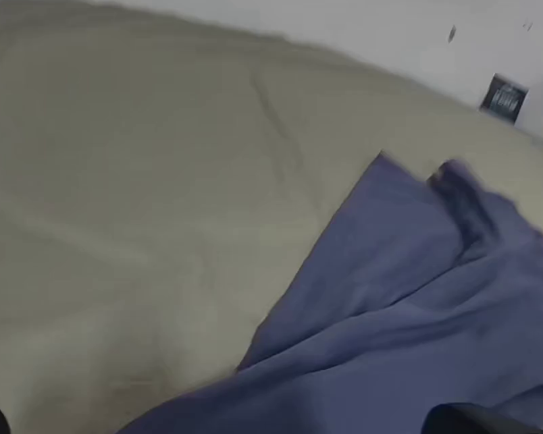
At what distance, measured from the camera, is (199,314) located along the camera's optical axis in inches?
10.28

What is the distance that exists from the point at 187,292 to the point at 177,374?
0.066 meters

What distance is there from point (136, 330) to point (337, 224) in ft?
0.734

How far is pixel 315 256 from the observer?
340mm

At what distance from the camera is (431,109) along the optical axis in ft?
2.812

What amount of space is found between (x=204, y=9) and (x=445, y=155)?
2.728 feet

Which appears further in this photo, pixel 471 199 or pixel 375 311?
pixel 471 199

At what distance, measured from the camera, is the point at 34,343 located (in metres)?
0.201

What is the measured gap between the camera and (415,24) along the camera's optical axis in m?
1.083

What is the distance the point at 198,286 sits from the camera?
279 millimetres

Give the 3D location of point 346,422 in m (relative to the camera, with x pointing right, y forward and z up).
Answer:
(0.053, 0.229, -0.135)

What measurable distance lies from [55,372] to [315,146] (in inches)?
15.99

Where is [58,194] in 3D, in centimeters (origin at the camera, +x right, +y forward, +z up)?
(-18.5, 29.9, 2.1)

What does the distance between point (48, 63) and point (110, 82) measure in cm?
11.7

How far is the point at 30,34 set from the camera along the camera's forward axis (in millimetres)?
554

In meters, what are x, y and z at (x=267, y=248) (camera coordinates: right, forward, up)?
(-0.003, 0.332, -0.027)

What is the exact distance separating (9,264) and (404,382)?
12.15 inches

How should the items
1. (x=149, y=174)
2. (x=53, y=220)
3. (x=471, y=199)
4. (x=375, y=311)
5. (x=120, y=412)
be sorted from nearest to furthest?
(x=120, y=412)
(x=53, y=220)
(x=375, y=311)
(x=149, y=174)
(x=471, y=199)

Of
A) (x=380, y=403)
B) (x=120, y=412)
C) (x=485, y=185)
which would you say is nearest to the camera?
(x=120, y=412)

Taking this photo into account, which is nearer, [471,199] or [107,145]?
[107,145]

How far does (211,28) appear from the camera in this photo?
845mm

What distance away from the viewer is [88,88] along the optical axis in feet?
1.487

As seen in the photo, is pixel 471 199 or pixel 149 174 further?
pixel 471 199
